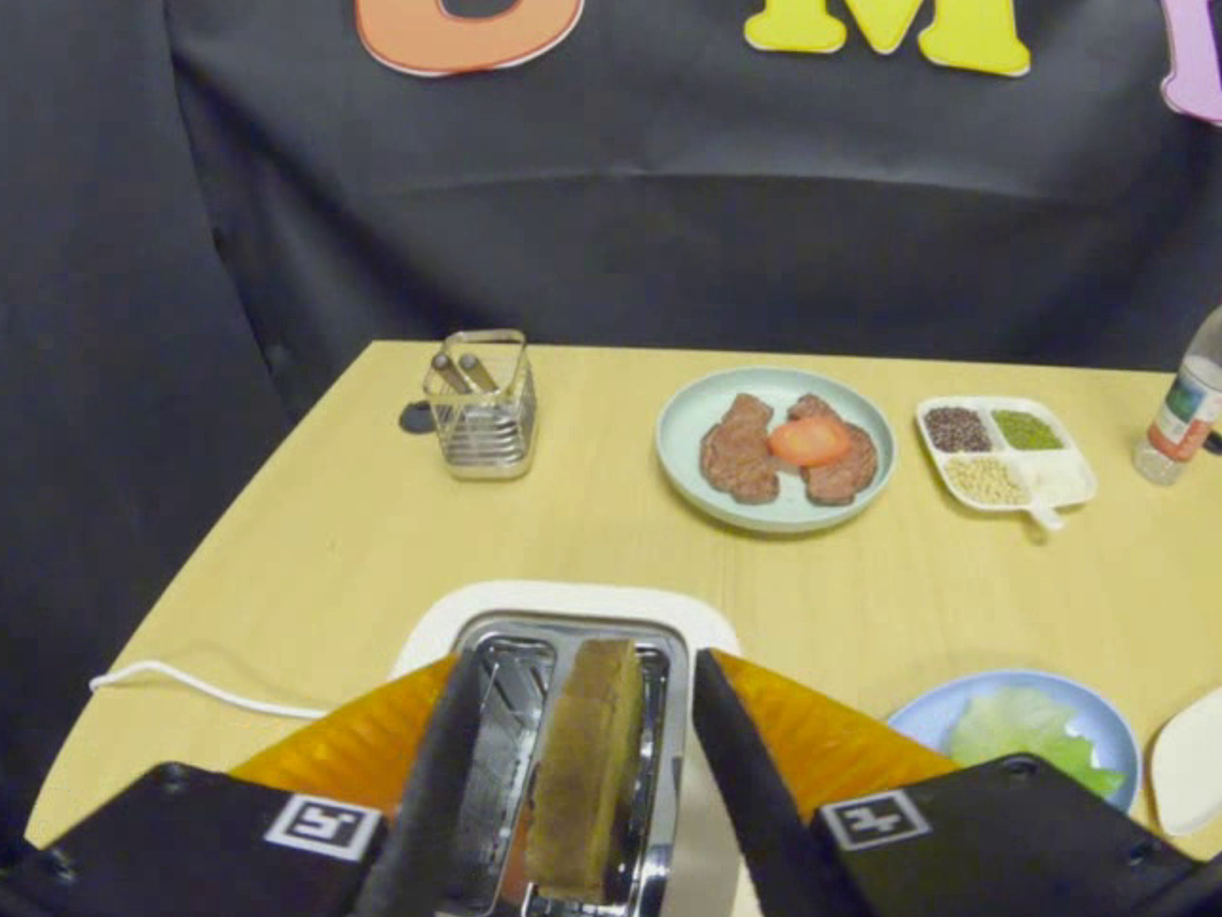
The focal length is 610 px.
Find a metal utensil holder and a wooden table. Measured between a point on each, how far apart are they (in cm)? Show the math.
Metal utensil holder: at (484, 405), depth ≈ 44.9 cm
Wooden table: at (319, 551), depth ≈ 42.2 cm
Offset in the image plane ≈ 18.4 cm
Depth offset = 44.9 − 42.2 = 2.7 cm
Distance = √(offset in the image plane² + depth offset²) = √(18.4² + 2.7²) = 18.6 cm
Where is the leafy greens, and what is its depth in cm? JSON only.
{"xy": [1036, 731], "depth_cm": 22.4}
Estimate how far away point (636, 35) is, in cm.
57.3
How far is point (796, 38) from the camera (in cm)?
55.2
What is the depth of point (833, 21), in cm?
53.0
